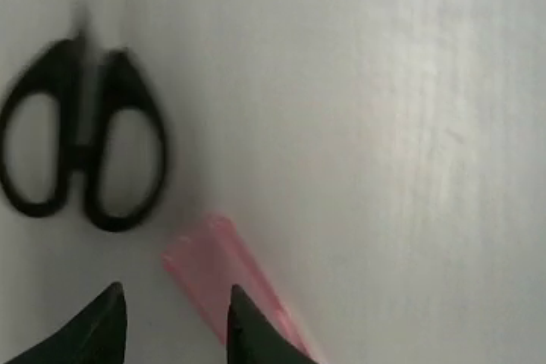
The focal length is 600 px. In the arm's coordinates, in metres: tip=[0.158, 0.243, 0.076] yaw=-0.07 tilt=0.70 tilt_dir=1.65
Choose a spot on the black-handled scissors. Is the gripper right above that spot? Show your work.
Black-handled scissors: at (79, 141)
Going straight down, the gripper lands at: (203, 246)
Offset right in the picture ≈ -0.044 m
Offset up in the picture ≈ 0.035 m
Picture right, in the arm's axes = (cos(yaw), sin(yaw)) = (cos(-0.07), sin(-0.07)) = (0.998, -0.070)
Picture up, in the arm's axes = (-sin(yaw), cos(yaw)) = (0.070, 0.998)
Move = offset right × picture right + offset up × picture up = -0.044 × (0.998, -0.070) + 0.035 × (0.070, 0.998) = (-0.041, 0.038) m
New position = tip + move = (0.158, 0.243) + (-0.041, 0.038) = (0.117, 0.281) m
Distance to move = √((-0.041)² + 0.038²) = 0.056 m
Lined up (within 0.02 m)? 0.056 ≥ 0.02, so no
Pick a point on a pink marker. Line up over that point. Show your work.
Pink marker: at (216, 266)
Going straight down, the gripper lands at: (203, 246)
Offset right in the picture ≈ 0.004 m
Offset up in the picture ≈ -0.007 m
Picture right, in the arm's axes = (cos(yaw), sin(yaw)) = (cos(-0.07), sin(-0.07)) = (0.998, -0.070)
Picture up, in the arm's axes = (-sin(yaw), cos(yaw)) = (0.070, 0.998)
Move = offset right × picture right + offset up × picture up = 0.004 × (0.998, -0.070) + (-0.007) × (0.070, 0.998) = (0.004, -0.007) m
New position = tip + move = (0.158, 0.243) + (0.004, -0.007) = (0.162, 0.236) m
Distance to move = √(0.004² + (-0.007)²) = 0.008 m
Already lined up (within 0.02 m)? 0.008 < 0.02, so yes
